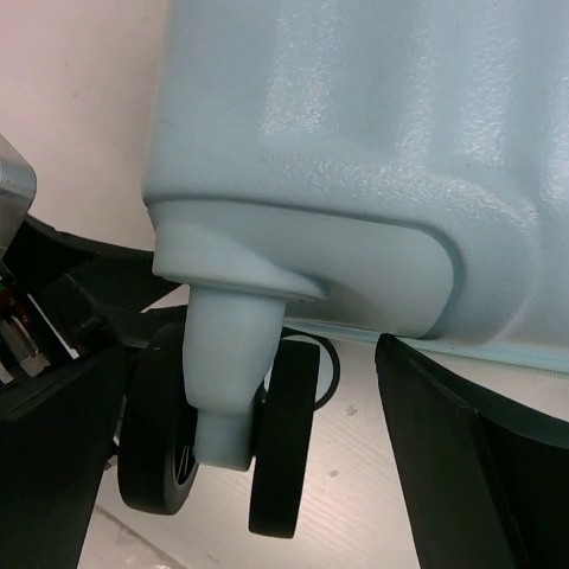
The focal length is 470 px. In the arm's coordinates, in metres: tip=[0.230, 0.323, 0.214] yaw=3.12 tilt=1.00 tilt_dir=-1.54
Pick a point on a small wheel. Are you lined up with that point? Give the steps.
Small wheel: pixel (283, 433)
Spot straight below the gripper: (250, 348)
Error right in the image ≈ 0.011 m
Error up in the image ≈ -0.022 m
Image right, in the arm's axes = (cos(yaw), sin(yaw)) = (cos(3.12), sin(3.12)) = (-1.000, 0.022)
Image up, in the arm's axes = (-sin(yaw), cos(yaw)) = (-0.022, -1.000)
Move = error right · image right + error up · image up = 0.011 · (-1.000, 0.022) + (-0.022) · (-0.022, -1.000) = (-0.011, 0.022) m
New position = tip + move = (0.230, 0.323) + (-0.011, 0.022) = (0.219, 0.345) m
Length of the move = √((-0.011)² + 0.022²) = 0.025 m
Lined up (within 0.02 m)? 0.025 ≥ 0.02, so no
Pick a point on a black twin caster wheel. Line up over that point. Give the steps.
Black twin caster wheel: pixel (158, 465)
Spot straight below the gripper: (250, 348)
Error right in the image ≈ -0.021 m
Error up in the image ≈ -0.030 m
Image right, in the arm's axes = (cos(yaw), sin(yaw)) = (cos(3.12), sin(3.12)) = (-1.000, 0.022)
Image up, in the arm's axes = (-sin(yaw), cos(yaw)) = (-0.022, -1.000)
Move = error right · image right + error up · image up = -0.021 · (-1.000, 0.022) + (-0.030) · (-0.022, -1.000) = (0.022, 0.030) m
New position = tip + move = (0.230, 0.323) + (0.022, 0.030) = (0.252, 0.353) m
Length of the move = √(0.022² + 0.030²) = 0.037 m
Lined up to begin with (within 0.02 m)? 0.037 ≥ 0.02, so no
